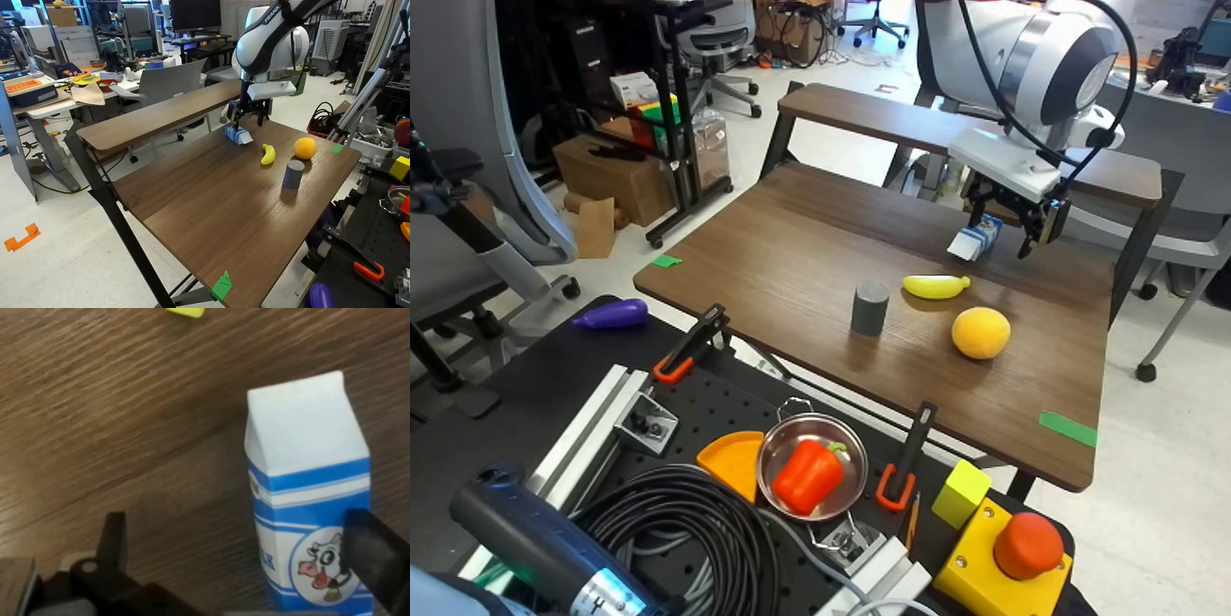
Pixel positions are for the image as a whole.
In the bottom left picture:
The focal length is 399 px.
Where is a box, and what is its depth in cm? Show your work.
Pixel: (314, 498)
Edges: (254, 507), (370, 491)
Size in the image = √((370 - 254)² + (507 - 491)²) = 117 px
Real size ≈ 4.3 cm
Depth = focal length · real size / size in the image = 399 · 4.3 / 117 = 14.7 cm
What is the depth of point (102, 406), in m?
0.182
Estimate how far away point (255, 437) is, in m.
0.153
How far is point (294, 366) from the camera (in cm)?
17.2
